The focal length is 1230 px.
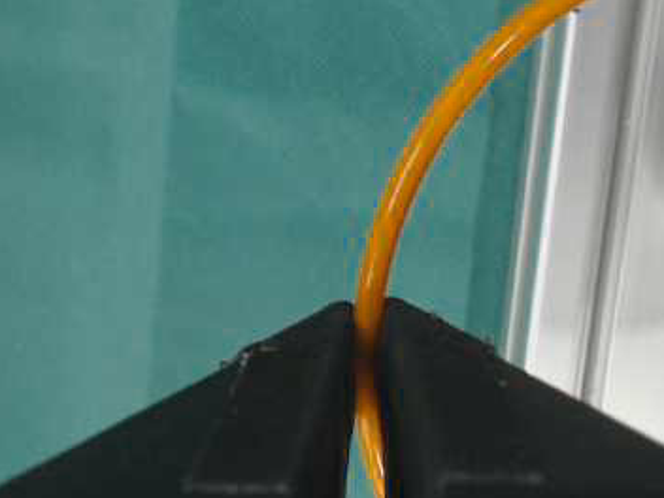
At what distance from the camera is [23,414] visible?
30.9 centimetres

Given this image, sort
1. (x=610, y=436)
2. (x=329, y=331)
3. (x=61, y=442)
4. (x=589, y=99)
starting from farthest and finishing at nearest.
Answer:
1. (x=61, y=442)
2. (x=589, y=99)
3. (x=329, y=331)
4. (x=610, y=436)

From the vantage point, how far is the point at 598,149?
10.65 inches

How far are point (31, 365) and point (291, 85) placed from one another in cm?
9.5

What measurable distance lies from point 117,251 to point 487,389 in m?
0.20

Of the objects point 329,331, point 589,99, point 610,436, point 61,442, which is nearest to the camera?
point 610,436

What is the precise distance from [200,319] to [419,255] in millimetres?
57

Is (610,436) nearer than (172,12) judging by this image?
Yes

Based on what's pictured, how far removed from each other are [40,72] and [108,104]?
1.7 cm

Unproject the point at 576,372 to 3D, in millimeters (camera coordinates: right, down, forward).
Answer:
(57, 29, 285)

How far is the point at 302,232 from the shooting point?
301 millimetres

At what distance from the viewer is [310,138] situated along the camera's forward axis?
0.29 meters

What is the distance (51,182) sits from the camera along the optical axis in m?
0.29

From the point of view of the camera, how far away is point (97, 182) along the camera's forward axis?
0.29m

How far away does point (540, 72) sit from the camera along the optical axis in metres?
0.28

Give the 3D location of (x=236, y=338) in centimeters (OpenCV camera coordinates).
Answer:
(-2.4, 2.2, 30.8)

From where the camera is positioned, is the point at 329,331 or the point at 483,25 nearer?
the point at 329,331

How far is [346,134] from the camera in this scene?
0.29 meters

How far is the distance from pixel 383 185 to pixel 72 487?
8.58 inches

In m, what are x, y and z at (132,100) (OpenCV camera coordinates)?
(-0.047, -0.035, 0.290)

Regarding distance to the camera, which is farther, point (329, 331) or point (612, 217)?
point (612, 217)

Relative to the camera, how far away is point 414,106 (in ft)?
0.96

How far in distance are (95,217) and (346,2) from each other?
79mm
